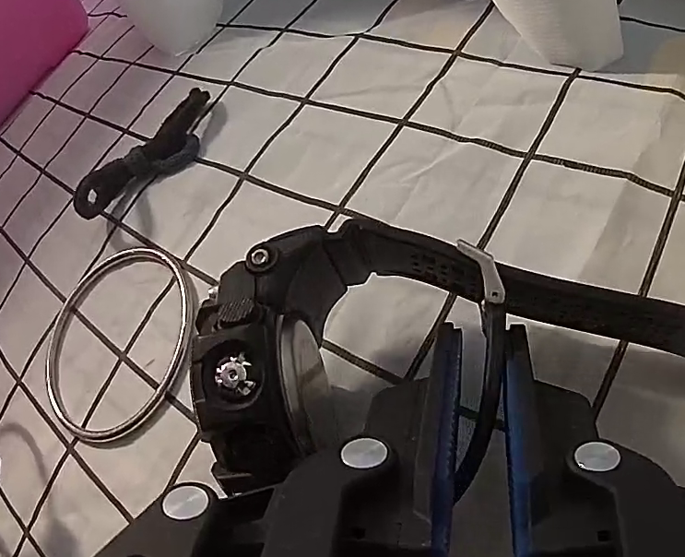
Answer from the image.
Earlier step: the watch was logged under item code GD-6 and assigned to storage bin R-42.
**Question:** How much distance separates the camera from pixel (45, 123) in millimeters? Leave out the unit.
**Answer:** 303

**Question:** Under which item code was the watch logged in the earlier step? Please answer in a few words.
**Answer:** Item code GD-6

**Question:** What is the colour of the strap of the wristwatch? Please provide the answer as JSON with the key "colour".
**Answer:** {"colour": "black"}

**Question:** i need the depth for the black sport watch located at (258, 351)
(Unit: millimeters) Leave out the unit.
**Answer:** 101

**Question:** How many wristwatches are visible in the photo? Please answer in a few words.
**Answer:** One wristwatch

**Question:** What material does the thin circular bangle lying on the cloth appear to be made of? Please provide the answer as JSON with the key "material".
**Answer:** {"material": "metal"}

